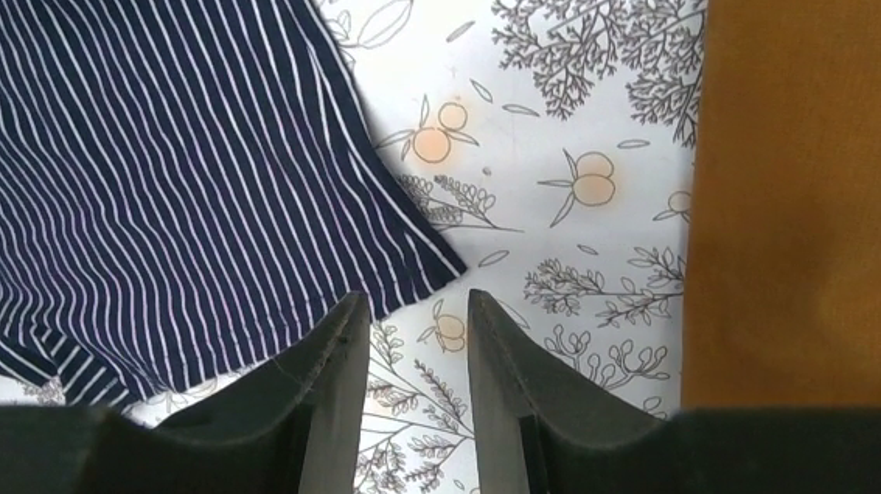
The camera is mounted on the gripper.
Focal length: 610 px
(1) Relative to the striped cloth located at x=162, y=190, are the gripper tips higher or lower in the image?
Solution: Lower.
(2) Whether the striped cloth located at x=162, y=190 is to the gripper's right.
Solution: No.
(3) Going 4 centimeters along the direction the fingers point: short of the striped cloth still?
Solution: Yes.
